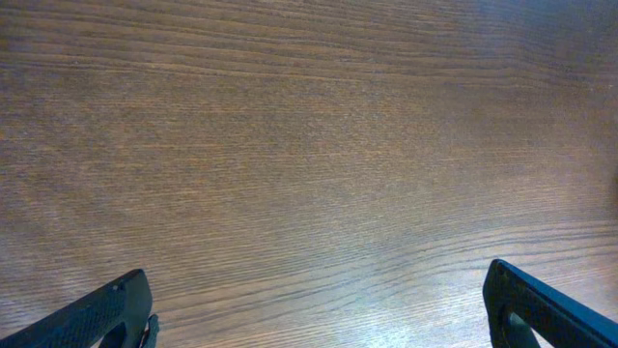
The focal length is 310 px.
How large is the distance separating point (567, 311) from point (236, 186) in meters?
0.180

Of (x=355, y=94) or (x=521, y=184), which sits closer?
(x=355, y=94)

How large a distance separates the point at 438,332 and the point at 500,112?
0.651 ft

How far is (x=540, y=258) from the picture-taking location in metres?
0.297

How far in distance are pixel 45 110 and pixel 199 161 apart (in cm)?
8.8

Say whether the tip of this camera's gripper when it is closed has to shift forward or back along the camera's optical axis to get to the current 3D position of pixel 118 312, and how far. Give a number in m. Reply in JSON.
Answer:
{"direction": "back", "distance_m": 0.021}

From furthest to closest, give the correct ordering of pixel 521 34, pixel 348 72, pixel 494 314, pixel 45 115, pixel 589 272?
pixel 589 272 > pixel 521 34 > pixel 348 72 > pixel 45 115 > pixel 494 314

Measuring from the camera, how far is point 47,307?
0.181m

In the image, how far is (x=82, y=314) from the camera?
67 millimetres

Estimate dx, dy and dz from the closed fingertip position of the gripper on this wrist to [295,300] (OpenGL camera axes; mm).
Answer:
(-9, -57, -131)

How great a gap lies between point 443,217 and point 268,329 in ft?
0.538

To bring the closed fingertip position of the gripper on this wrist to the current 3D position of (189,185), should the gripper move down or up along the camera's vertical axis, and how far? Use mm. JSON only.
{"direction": "up", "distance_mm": 27}

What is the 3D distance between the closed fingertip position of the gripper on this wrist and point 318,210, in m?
0.133

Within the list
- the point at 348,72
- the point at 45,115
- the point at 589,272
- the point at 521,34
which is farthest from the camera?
the point at 589,272

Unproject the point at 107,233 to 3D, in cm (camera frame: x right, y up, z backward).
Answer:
(-12.2, -3.6, -18.9)

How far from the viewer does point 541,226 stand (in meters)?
0.296

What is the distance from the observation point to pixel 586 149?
310mm

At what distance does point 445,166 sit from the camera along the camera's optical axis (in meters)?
0.261

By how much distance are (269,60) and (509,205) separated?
0.244m

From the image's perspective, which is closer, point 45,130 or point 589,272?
point 45,130

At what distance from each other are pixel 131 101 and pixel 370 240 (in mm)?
189

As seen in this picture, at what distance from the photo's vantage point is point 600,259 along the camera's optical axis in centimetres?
32.2

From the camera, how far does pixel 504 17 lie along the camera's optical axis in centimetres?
27.4

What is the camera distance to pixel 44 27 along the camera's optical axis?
0.175 meters

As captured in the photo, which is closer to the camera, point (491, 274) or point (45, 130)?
point (491, 274)

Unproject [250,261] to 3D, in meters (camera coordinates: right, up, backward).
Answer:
(-0.040, -0.059, -0.215)

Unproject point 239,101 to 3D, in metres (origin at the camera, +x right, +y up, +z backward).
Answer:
(-0.046, 0.048, -0.208)
